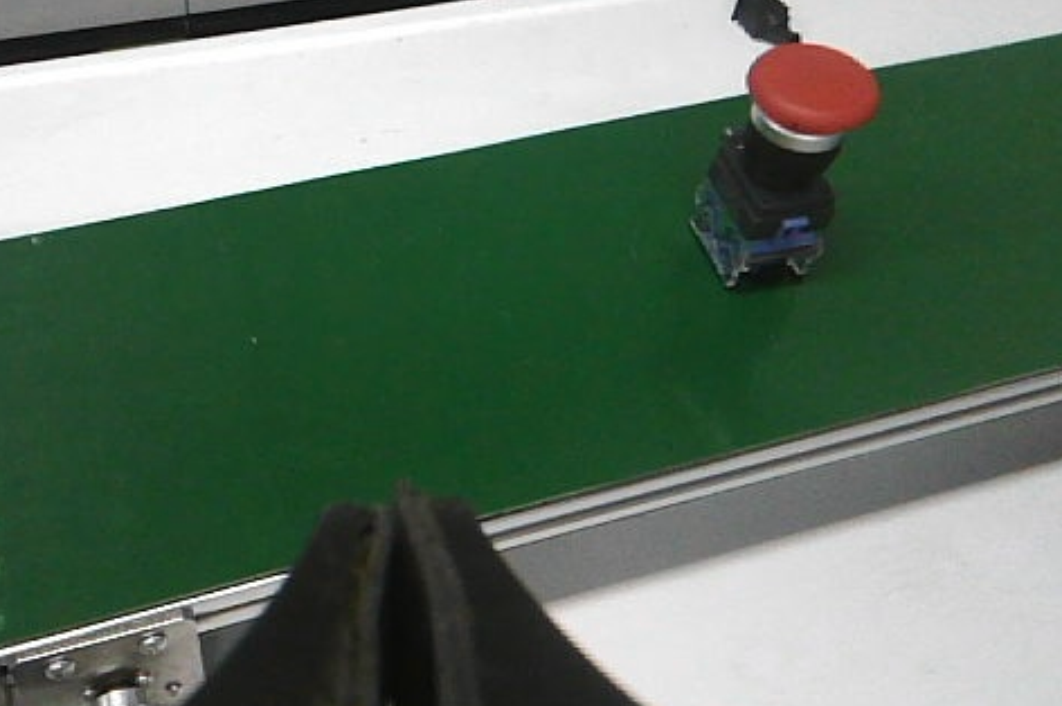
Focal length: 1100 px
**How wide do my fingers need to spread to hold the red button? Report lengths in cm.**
3.4cm.

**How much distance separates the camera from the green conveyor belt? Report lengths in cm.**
33.0cm.

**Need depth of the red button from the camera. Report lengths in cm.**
31.0cm.

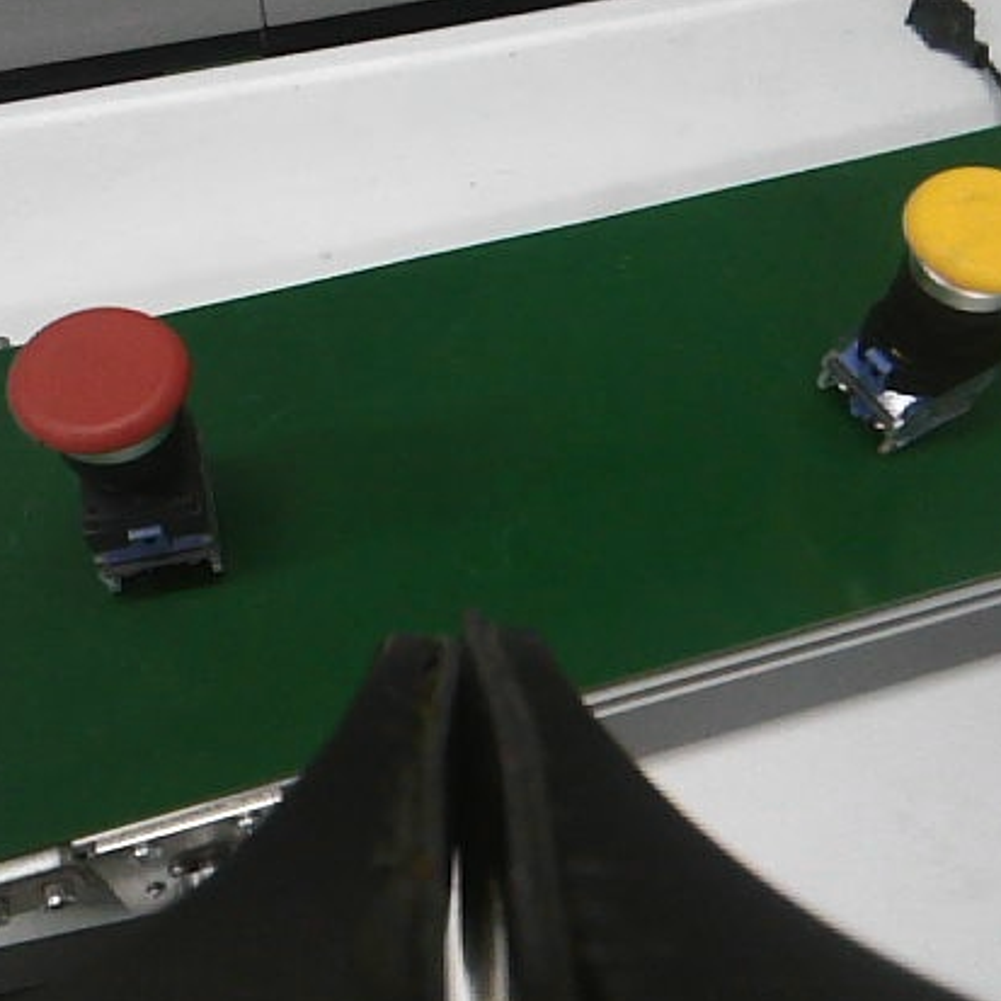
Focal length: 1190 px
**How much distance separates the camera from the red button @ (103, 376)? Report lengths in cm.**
24.7cm.

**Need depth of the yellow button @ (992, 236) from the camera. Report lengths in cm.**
27.5cm.

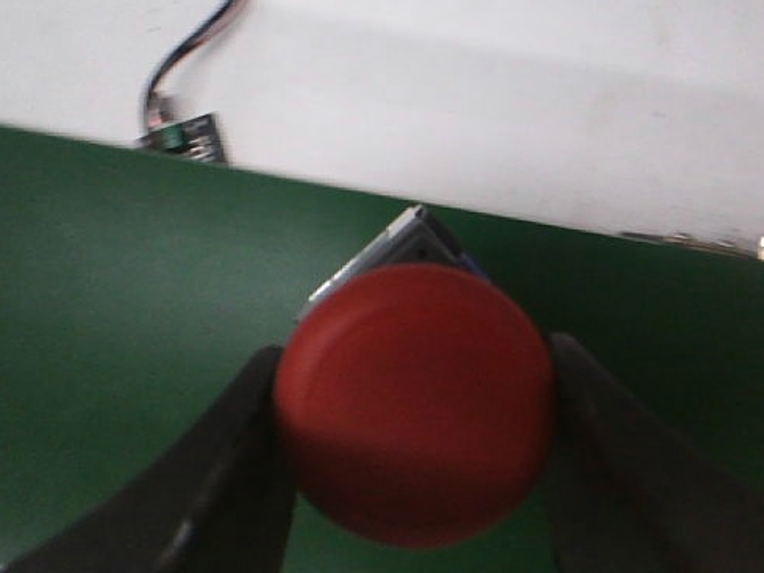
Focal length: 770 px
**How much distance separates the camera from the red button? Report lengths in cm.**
9.5cm.

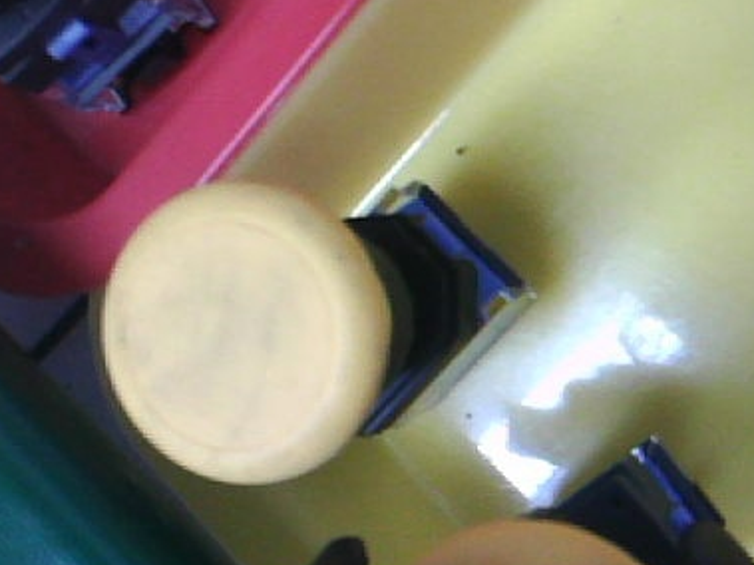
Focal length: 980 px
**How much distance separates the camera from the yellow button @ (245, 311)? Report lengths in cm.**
12.1cm.

